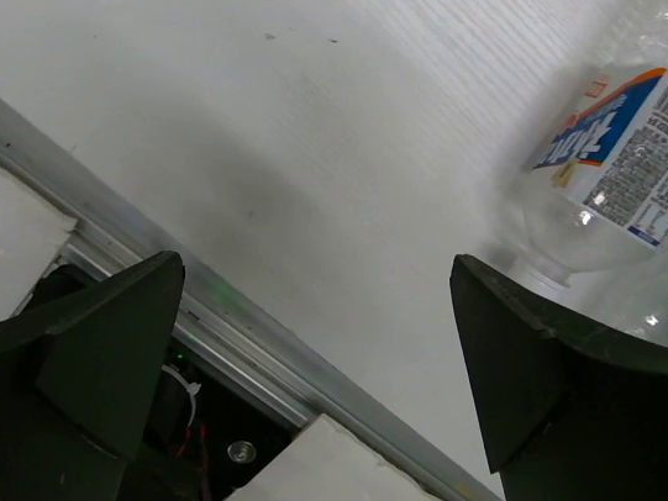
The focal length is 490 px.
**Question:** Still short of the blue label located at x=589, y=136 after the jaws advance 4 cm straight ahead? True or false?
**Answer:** True

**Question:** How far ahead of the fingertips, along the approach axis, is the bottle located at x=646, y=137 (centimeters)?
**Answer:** It's 8.5 cm.

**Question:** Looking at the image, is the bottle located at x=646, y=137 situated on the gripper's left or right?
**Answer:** My answer: right.

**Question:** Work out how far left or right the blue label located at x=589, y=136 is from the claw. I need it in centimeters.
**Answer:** That's 13.2 cm to the right.

